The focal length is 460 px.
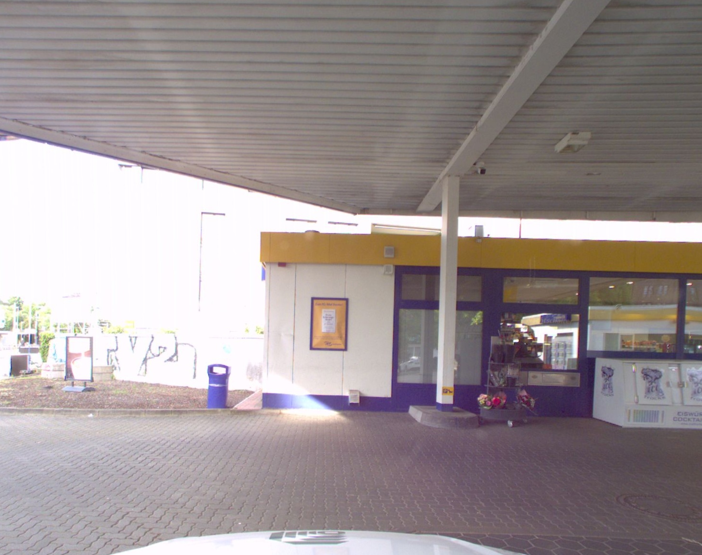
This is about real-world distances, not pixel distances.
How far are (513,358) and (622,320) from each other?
22.0ft

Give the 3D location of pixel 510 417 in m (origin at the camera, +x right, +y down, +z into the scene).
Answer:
(2.74, 2.41, 8.11)

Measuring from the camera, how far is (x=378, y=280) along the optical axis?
31.4ft

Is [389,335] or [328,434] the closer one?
[328,434]

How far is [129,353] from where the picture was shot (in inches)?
673

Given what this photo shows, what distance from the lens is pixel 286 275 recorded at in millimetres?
9446

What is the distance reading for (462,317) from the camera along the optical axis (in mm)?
9650

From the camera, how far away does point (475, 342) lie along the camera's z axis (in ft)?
31.5

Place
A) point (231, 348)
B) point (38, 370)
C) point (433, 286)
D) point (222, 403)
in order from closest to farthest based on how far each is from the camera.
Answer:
point (222, 403) < point (433, 286) < point (231, 348) < point (38, 370)

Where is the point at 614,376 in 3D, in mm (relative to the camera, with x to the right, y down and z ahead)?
(4795, 1824, 8906)

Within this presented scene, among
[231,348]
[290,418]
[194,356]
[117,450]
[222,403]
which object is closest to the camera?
[117,450]

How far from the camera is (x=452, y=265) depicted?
8778 mm

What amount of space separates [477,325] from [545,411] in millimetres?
2136

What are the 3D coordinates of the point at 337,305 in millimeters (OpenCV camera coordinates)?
(-305, 552, 9382)

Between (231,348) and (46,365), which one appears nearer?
(231,348)

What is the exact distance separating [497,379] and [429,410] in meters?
1.32

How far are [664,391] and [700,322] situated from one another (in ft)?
25.3

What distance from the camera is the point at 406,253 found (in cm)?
958

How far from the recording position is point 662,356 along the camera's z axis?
9.77 meters

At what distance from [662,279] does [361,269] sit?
642 centimetres

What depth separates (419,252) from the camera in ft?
31.5

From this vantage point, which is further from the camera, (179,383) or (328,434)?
(179,383)

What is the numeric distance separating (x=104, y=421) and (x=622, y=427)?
374 inches
